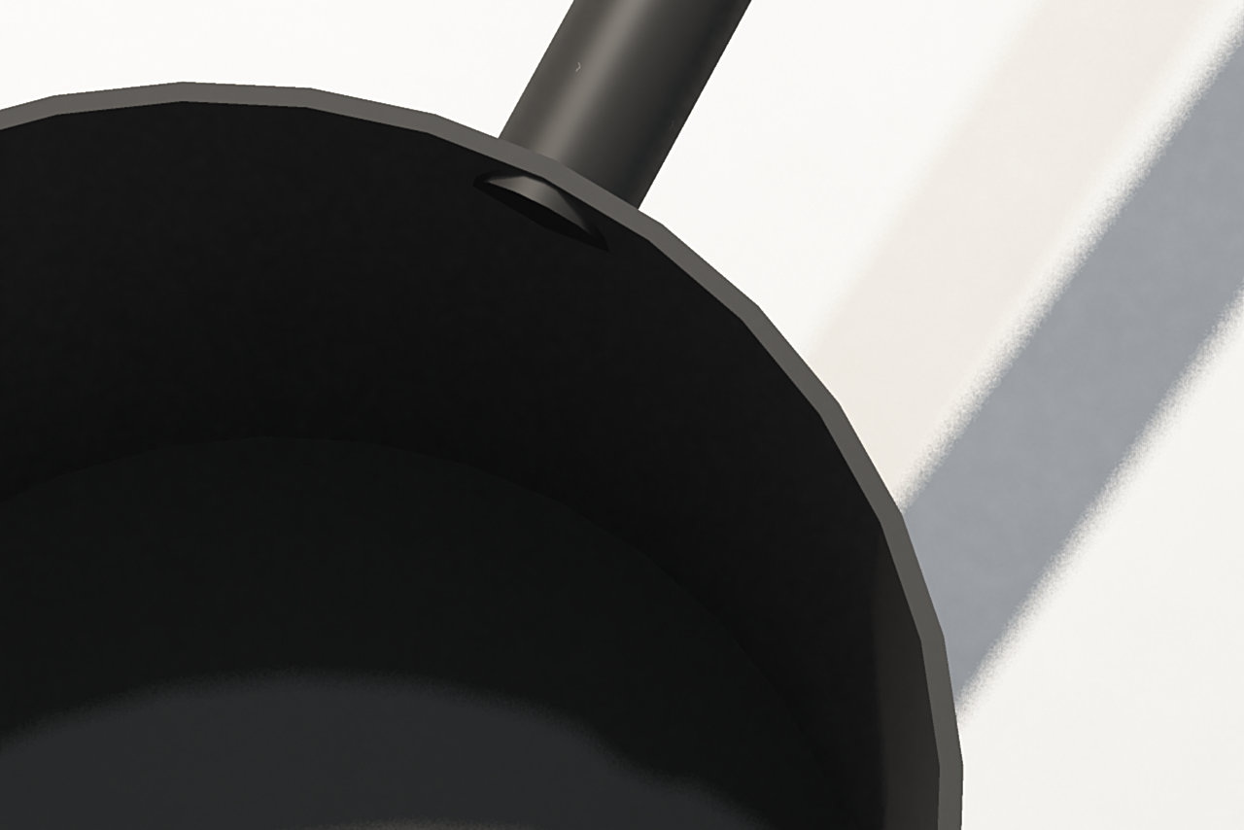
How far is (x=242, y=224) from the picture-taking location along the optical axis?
58.0 cm

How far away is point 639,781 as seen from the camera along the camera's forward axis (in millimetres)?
625

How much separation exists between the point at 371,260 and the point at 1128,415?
0.448 ft

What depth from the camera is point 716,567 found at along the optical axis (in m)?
0.617

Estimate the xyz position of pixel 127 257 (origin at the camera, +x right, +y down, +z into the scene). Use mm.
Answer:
(-72, -23, 587)

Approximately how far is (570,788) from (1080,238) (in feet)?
0.413

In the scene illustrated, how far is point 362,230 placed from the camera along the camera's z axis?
57.8 cm

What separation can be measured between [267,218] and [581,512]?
0.089 meters

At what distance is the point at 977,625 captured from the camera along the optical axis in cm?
63.9

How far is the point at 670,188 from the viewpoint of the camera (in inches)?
26.34

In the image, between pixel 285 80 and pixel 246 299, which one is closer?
pixel 246 299

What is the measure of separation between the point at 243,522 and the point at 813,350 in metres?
0.096

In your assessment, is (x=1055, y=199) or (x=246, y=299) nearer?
(x=246, y=299)

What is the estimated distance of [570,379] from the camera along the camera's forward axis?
1.958 ft

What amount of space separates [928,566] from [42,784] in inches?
5.63

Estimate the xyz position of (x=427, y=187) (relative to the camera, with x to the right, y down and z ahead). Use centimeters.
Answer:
(-2.7, -3.1, 56.0)

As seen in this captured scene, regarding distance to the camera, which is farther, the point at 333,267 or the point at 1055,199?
the point at 1055,199

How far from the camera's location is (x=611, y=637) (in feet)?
2.082

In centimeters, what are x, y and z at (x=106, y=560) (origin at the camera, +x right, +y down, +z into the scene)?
(-8.1, 2.3, 64.1)

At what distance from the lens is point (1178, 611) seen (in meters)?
0.639

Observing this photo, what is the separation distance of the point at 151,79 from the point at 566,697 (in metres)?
0.131
